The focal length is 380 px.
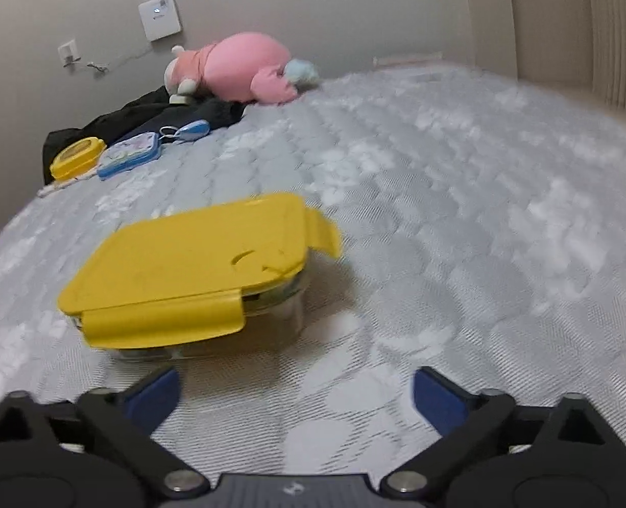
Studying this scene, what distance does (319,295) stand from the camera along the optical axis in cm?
31.0

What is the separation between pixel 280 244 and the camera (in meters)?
0.251

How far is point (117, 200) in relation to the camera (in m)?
0.602

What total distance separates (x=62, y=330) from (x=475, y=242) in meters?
0.415

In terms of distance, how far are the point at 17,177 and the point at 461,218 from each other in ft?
5.699

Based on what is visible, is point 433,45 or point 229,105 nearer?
point 229,105

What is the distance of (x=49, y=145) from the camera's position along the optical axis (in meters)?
0.990

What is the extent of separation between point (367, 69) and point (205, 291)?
1.326 m

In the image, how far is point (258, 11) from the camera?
3.835 ft

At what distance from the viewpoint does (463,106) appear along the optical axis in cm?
71.8

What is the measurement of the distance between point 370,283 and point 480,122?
48.4 cm

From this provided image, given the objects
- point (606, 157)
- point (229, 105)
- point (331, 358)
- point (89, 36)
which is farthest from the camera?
point (89, 36)

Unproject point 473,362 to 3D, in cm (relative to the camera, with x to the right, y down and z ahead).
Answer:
(10.5, 6.9, 22.7)

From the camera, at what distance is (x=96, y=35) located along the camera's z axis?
109.3cm

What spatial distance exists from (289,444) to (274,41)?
1.130 metres

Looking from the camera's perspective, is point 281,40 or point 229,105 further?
point 281,40

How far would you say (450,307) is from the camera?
0.273 metres

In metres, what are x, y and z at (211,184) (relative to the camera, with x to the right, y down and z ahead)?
(-0.154, -0.108, 0.567)

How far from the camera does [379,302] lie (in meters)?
0.292

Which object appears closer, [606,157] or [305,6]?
[606,157]

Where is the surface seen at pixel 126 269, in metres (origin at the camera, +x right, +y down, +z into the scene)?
(-0.136, 0.009, 0.257)

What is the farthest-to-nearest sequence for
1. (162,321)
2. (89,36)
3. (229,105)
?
(89,36)
(229,105)
(162,321)

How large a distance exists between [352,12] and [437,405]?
1454 millimetres
